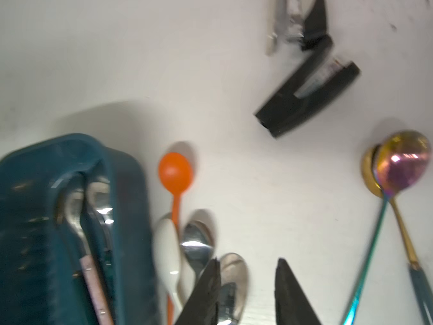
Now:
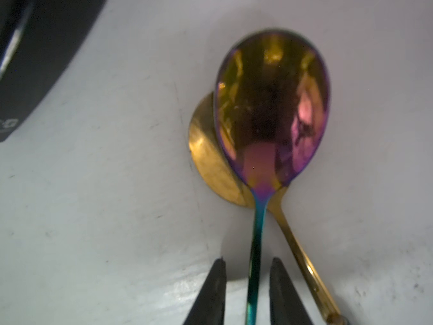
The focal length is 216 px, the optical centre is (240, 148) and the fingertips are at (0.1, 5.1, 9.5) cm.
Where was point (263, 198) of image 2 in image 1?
[387, 195]
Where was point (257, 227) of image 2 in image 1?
[383, 208]
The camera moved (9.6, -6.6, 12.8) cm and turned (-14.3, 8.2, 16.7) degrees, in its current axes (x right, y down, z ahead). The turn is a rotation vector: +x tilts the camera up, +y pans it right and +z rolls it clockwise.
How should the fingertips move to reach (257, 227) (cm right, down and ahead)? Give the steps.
Match in image 1: (383, 208)
Lens distortion: small
Without the rotation = (383, 208) rotated by (14.3, -8.2, -16.7) degrees = (343, 116)
Disparity in y = 116 - 227 = -111 px
Pixels from centre = 116 - 148 = -32 px
Depth = (focal length * move down - pixels from centre * move ahead) / disparity = (216 * (-6.6) - (-32) * 12.8) / (-111) = (-1425.6 - (-409.6)) / (-111) = -1016 / (-111) = 9.2 cm
Right of the camera ≈ 0.7 cm
Down from the camera ≈ 3.1 cm
From the fingertips = (right, down, depth) - fingertips = (0.7, 3.1, 9.2) - (0.1, 5.1, 9.5) = (0.6, -2.0, -0.3) cm
Is that point where the fingertips would close? no
